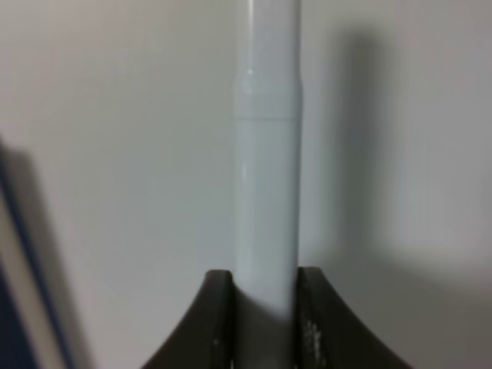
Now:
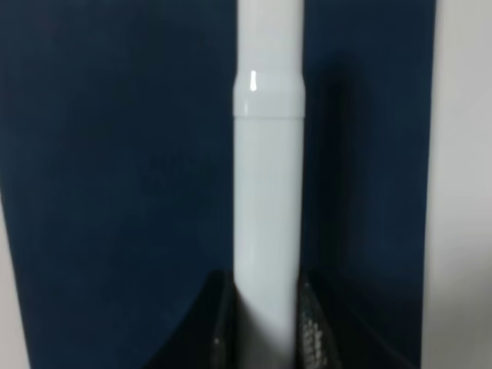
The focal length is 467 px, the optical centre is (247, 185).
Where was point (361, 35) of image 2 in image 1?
out of view
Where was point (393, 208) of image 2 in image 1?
out of view
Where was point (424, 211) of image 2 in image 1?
out of view
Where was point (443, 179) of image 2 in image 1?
out of view
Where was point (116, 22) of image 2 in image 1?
out of view
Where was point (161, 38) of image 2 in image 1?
out of view
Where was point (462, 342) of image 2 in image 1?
out of view
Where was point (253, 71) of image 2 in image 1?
moved
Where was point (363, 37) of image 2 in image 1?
out of view
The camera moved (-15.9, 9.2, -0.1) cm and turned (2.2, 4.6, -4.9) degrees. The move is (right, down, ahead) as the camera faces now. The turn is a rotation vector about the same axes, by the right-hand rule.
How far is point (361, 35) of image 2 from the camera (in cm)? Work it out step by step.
Match in image 1: out of view, so can't triangulate
Estimated depth ≈ 16.1 cm
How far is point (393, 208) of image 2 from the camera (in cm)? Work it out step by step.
Match in image 1: out of view, so can't triangulate
Estimated depth ≈ 17.4 cm
